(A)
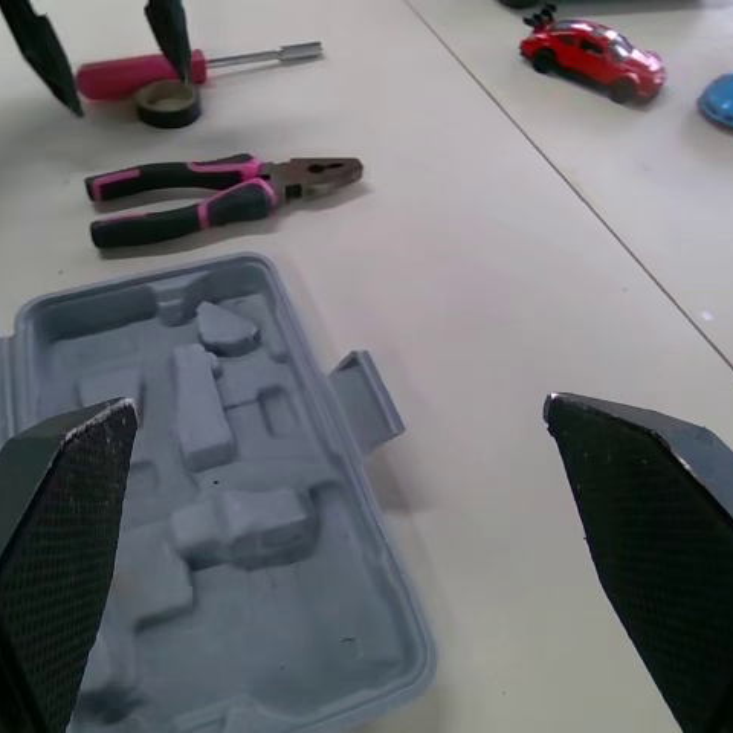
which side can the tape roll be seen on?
left
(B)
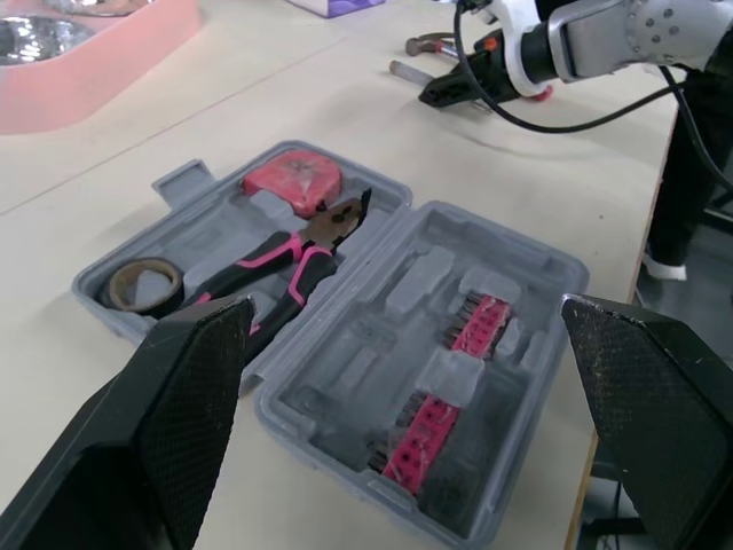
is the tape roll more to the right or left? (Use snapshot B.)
left
